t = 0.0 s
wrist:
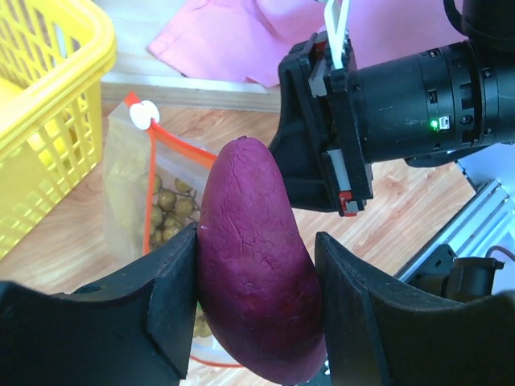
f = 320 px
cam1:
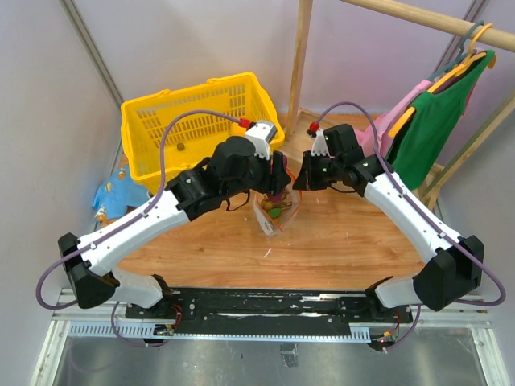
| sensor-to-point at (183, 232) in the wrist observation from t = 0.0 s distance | 13.2 centimeters |
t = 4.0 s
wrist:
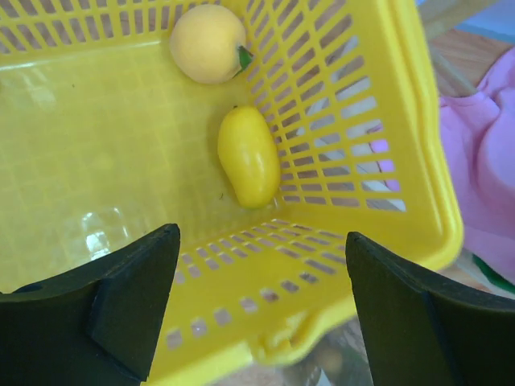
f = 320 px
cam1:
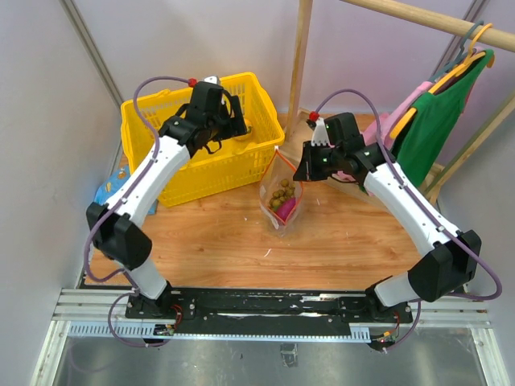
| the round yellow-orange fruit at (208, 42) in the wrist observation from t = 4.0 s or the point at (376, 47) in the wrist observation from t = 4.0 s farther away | The round yellow-orange fruit at (208, 42) in the wrist observation from t = 4.0 s |
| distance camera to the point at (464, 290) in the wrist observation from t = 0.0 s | 39.9 centimeters |
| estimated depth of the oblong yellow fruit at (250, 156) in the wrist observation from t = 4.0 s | 35.1 centimeters |
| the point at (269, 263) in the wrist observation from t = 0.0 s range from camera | 11.4 centimeters |
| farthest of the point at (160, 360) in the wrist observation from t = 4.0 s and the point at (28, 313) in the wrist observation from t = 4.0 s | The point at (160, 360) in the wrist observation from t = 4.0 s |
